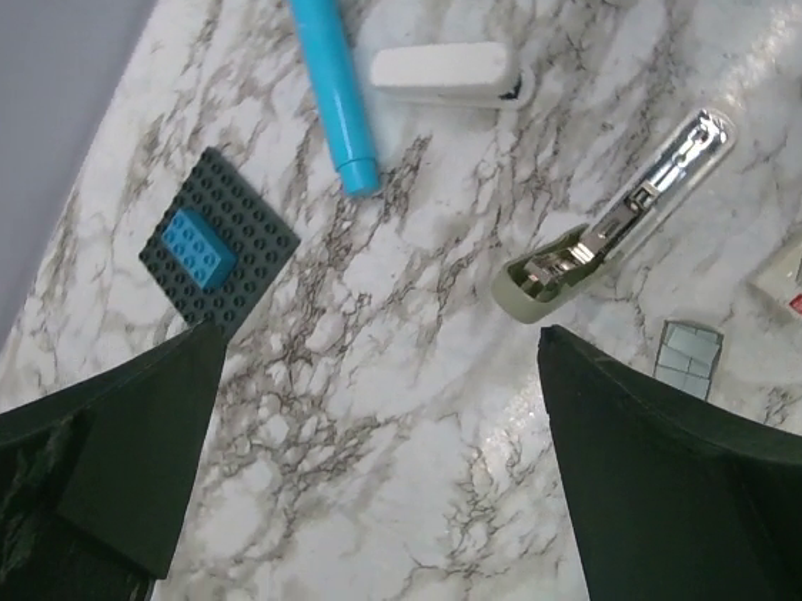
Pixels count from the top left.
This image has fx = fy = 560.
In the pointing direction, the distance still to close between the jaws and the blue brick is 23 cm.
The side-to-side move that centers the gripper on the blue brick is 16 cm left.
